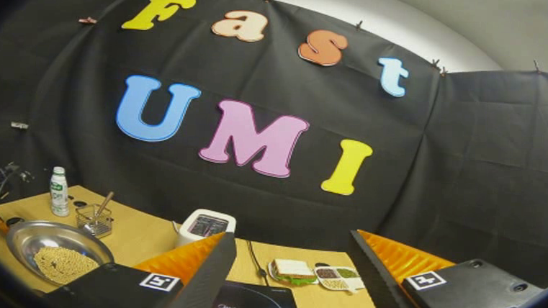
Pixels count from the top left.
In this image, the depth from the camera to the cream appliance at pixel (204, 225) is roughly 54.2cm.
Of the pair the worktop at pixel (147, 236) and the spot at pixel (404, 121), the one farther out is the spot at pixel (404, 121).
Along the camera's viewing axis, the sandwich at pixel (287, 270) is 53.9cm out.
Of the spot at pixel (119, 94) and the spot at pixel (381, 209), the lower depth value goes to the spot at pixel (119, 94).
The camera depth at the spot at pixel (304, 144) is 84.3cm.
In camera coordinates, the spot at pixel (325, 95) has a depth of 84.4cm.
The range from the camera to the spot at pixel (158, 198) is 79.0cm.
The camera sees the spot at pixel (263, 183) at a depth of 83.4cm.
